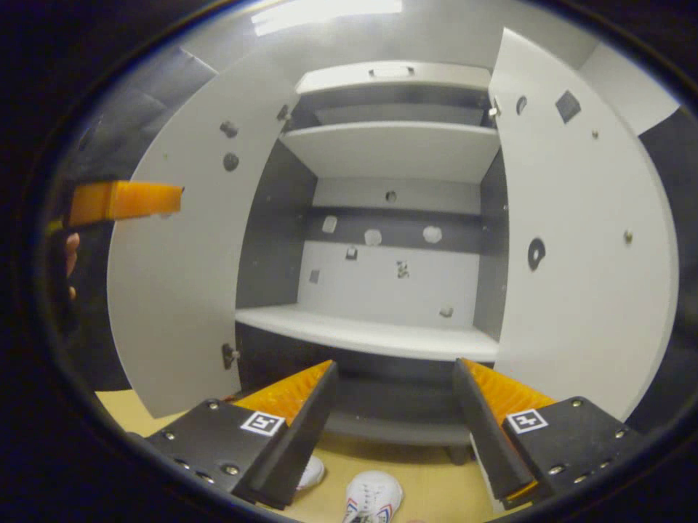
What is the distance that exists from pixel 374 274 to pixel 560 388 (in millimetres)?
520

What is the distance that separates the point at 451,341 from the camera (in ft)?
1.190

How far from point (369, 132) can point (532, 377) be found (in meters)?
0.551

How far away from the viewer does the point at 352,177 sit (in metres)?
0.669

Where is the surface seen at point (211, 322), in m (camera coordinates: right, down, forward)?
(-0.245, 0.114, 0.343)

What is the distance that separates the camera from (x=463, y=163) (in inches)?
18.16

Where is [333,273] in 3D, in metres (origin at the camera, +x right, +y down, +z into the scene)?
(-0.044, 0.037, 0.642)

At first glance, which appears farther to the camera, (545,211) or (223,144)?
(223,144)

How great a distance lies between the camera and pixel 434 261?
56.2cm

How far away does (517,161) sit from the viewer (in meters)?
0.244

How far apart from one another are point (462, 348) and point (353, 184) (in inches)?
22.53

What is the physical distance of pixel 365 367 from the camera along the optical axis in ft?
1.864

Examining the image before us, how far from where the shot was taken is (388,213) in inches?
24.29

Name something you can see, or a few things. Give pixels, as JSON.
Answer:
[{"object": "floor", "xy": [424, 472]}]

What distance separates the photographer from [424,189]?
0.594 metres

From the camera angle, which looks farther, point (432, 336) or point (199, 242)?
point (432, 336)

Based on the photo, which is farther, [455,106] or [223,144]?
[455,106]

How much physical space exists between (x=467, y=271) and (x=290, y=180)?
53.4cm
